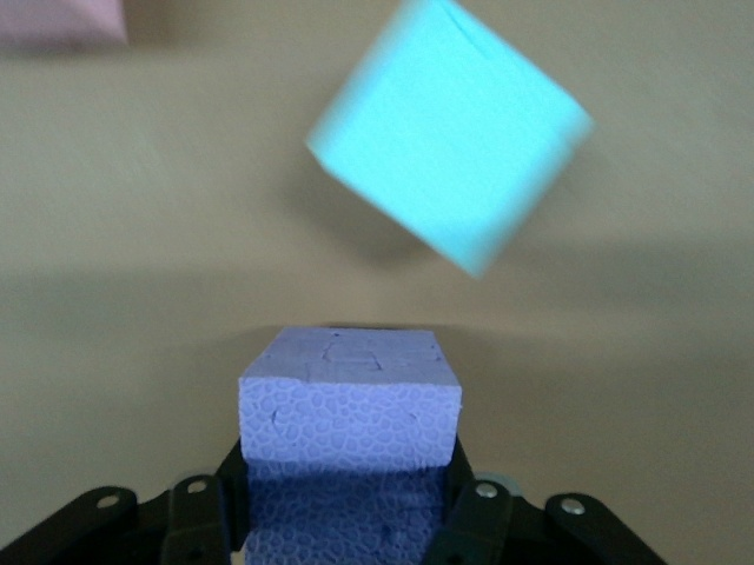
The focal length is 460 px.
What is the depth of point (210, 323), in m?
0.20
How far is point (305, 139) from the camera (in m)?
0.19
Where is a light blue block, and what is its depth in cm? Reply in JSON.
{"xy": [445, 128], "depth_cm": 13.3}
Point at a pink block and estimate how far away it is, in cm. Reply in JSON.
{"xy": [61, 24], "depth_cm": 18.1}
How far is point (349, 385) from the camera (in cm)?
12.4
